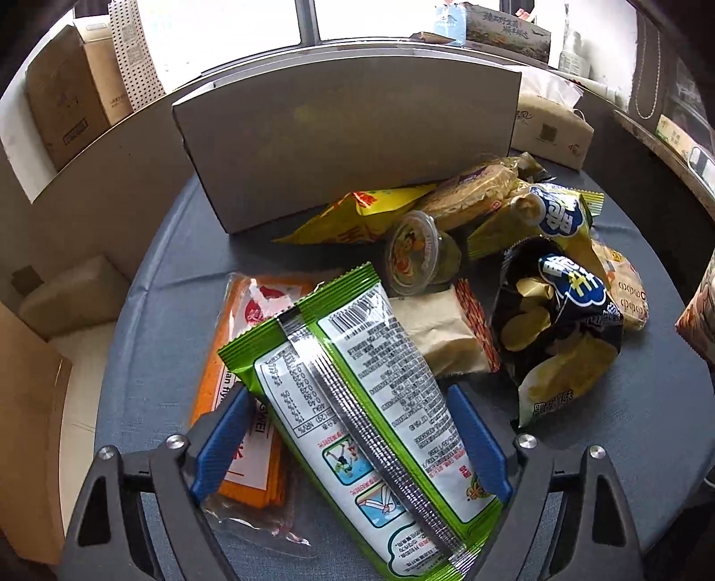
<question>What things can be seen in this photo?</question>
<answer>Snack packets, a small plastic cup, boxes, a tissue pack, a table, windows and gripper fingers</answer>
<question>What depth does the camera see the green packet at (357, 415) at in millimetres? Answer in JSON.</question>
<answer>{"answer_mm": 95}</answer>
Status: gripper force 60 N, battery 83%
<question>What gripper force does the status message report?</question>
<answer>The gripper force is 60 N.</answer>
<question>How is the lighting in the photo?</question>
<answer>Bright at the windows, dimmer below</answer>
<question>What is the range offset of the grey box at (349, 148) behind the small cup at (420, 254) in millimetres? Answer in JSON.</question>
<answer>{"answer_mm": 46}</answer>
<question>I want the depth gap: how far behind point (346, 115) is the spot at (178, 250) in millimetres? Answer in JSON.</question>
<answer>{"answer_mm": 52}</answer>
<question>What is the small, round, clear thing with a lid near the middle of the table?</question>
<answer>It is a small clear plastic cup with something inside.</answer>
